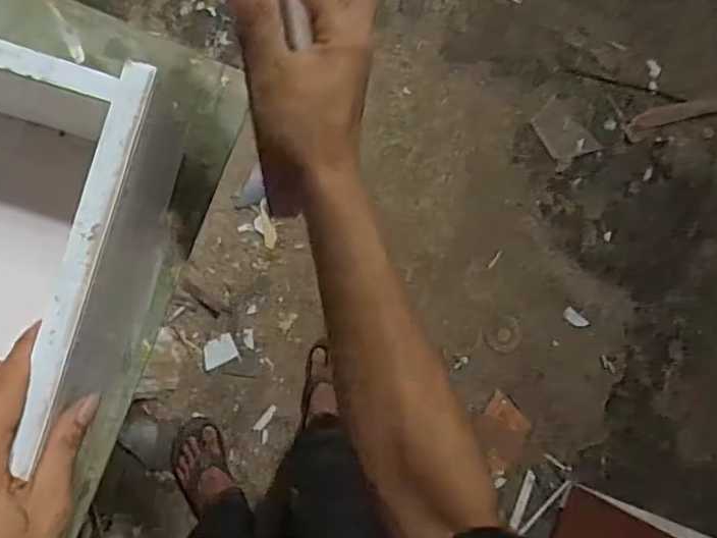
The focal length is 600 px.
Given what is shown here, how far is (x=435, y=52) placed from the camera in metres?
1.39

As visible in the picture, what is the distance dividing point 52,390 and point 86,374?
0.17 m

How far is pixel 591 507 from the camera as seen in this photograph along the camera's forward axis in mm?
1232

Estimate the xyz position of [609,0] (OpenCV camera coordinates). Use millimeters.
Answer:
(593, -636, 1453)

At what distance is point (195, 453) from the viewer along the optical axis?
124.2 centimetres

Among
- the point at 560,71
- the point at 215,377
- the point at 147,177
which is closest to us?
the point at 147,177

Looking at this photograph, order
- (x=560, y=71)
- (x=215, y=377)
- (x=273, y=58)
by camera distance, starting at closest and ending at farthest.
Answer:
(x=273, y=58) → (x=215, y=377) → (x=560, y=71)

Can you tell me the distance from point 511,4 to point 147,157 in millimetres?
1321

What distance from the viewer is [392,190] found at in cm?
138.0

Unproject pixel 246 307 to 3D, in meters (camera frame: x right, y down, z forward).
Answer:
(-0.250, 0.085, 1.327)

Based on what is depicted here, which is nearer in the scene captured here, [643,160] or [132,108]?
[132,108]

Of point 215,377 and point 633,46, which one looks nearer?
point 215,377

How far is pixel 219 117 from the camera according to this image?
498 mm

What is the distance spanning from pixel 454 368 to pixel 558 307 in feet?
0.98

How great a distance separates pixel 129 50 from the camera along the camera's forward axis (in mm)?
497

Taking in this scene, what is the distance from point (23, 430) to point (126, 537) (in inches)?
44.00

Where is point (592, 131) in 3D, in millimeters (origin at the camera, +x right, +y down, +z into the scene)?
(562, -330, 1477)

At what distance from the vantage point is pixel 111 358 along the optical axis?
47.3cm

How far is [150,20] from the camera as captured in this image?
52.62 inches

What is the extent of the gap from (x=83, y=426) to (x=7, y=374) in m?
0.05

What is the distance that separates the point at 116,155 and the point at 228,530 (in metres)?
1.06

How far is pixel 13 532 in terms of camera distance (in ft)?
0.87

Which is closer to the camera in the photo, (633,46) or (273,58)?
(273,58)
